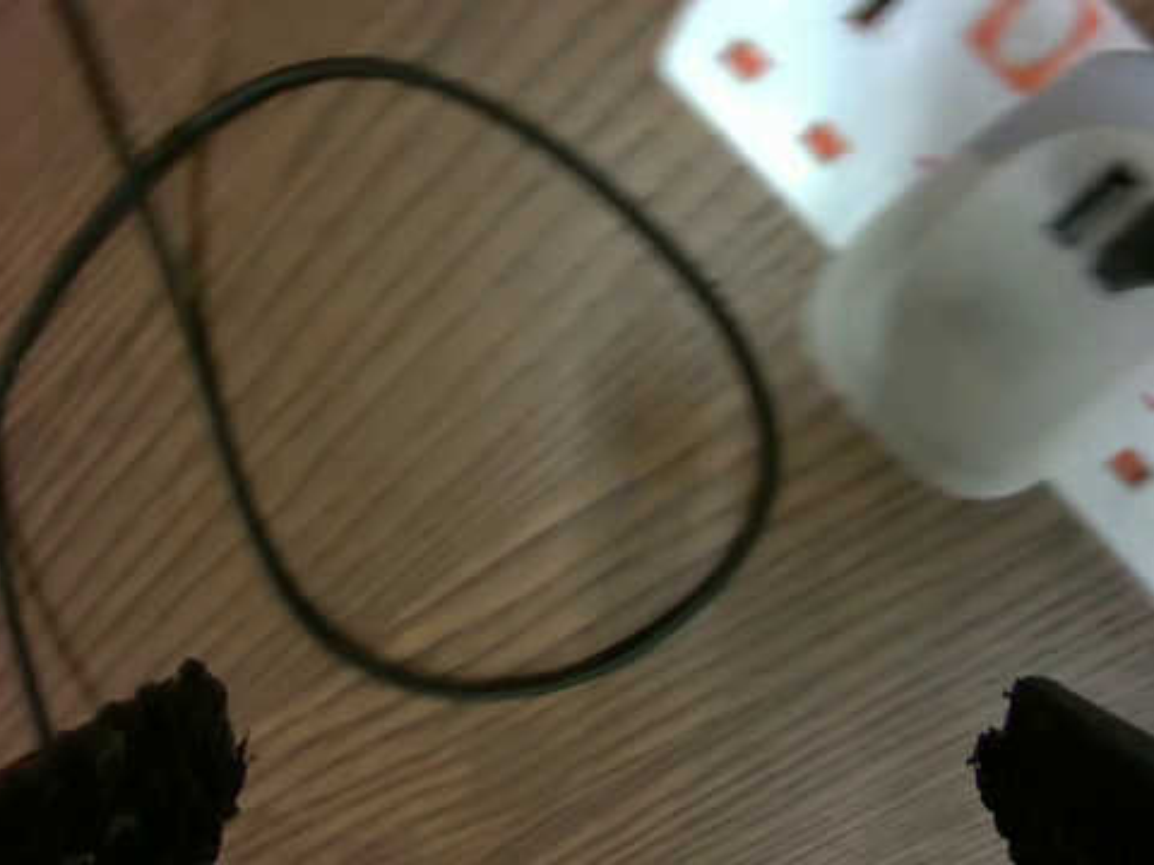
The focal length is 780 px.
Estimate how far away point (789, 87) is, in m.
0.150
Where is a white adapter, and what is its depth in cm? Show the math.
Position in the image: (974, 337)
Edge pixels: (955, 157), (1152, 375)
Apparent span = √((1152 - 955)² + (375 - 157)²) = 294 px
True span ≈ 4.4 cm
Depth = focal length × true span / apparent span = 780 × 4.4 / 294 = 11.7 cm
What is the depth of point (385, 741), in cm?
23.5
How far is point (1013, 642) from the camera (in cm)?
18.6
